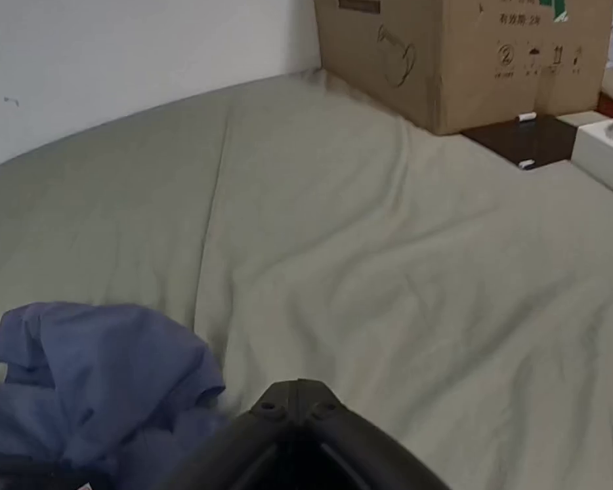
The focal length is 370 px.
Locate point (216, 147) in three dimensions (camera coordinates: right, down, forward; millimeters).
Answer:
(-164, -179, 656)

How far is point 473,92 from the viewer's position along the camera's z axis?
0.581 m

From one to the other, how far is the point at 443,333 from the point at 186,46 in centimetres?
97.0

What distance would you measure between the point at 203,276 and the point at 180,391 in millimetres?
149

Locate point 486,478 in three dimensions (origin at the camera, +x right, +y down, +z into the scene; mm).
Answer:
(126, 163, 209)

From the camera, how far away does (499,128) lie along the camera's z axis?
0.619 metres

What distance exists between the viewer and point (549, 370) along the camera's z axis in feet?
0.865

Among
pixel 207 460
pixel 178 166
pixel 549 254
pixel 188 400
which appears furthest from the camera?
pixel 178 166

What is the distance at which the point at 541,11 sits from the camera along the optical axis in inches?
19.94

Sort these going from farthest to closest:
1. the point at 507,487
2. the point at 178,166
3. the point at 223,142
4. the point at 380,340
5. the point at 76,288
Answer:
the point at 223,142
the point at 178,166
the point at 76,288
the point at 380,340
the point at 507,487

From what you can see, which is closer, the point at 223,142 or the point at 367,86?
the point at 223,142

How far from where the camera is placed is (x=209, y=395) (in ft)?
0.916

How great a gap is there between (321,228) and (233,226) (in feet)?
0.360

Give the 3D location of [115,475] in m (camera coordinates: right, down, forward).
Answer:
(-0.138, 0.171, 0.216)

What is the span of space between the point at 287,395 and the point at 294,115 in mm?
711

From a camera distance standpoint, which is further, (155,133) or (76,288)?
(155,133)

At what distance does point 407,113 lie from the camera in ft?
2.238

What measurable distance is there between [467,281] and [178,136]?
0.628 m

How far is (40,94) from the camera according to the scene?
81.0 cm

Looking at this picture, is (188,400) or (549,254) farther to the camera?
(549,254)

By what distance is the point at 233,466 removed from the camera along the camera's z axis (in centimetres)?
6.9

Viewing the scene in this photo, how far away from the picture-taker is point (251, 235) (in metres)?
0.442

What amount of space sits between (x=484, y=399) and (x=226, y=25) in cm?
103.7
